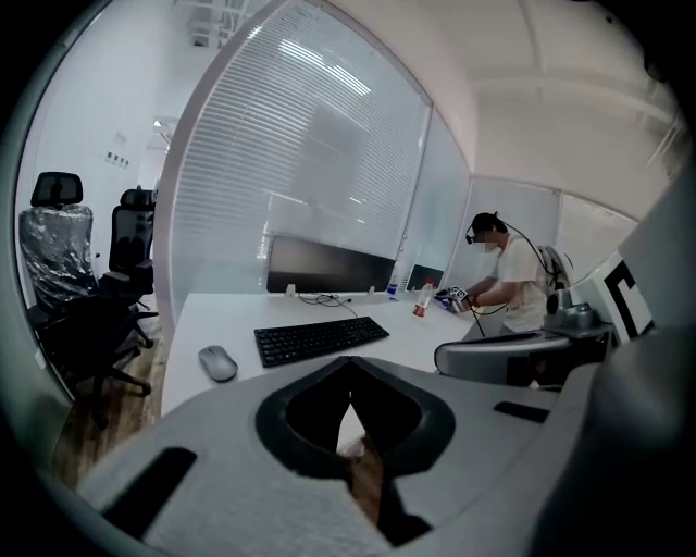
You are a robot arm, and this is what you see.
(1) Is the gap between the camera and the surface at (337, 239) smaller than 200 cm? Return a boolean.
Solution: true
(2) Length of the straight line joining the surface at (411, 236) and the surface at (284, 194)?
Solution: roughly 95.6 cm
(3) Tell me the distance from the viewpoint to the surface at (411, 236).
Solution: I'd estimate 119.3 cm.
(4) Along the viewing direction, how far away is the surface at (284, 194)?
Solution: Maybe 59.3 cm.
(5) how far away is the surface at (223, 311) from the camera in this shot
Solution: Depth: 45.1 cm.
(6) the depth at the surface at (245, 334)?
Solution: 39.2 cm.
